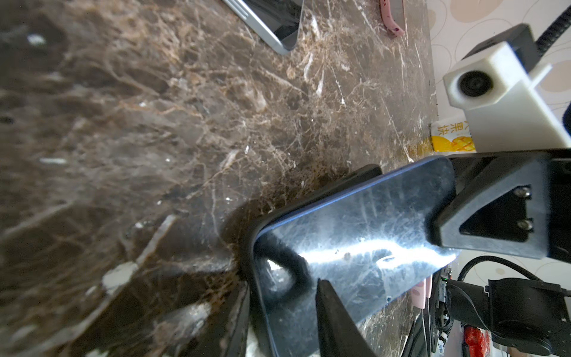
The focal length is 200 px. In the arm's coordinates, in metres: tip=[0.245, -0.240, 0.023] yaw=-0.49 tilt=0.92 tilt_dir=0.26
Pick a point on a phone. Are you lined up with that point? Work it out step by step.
Phone: pixel (355, 247)
Spot straight below the gripper: (278, 293)
Gap right in the picture: about 0.042 m
Gap up in the picture: about 0.017 m
Picture right, in the arm's axes = (cos(yaw), sin(yaw)) = (cos(-0.49), sin(-0.49)) = (0.882, -0.471)
Picture up, in the arm's axes = (-sin(yaw), cos(yaw)) = (0.471, 0.882)
Move = gap right * picture right + gap up * picture up = 0.042 * (0.882, -0.471) + 0.017 * (0.471, 0.882) = (0.045, -0.005) m
New position = tip + move = (0.245, -0.240) + (0.045, -0.005) = (0.290, -0.245) m
Distance to move = sqrt(0.045^2 + (-0.005)^2) = 0.045 m
Lined up (within 0.02 m)? 0.045 >= 0.02, so no
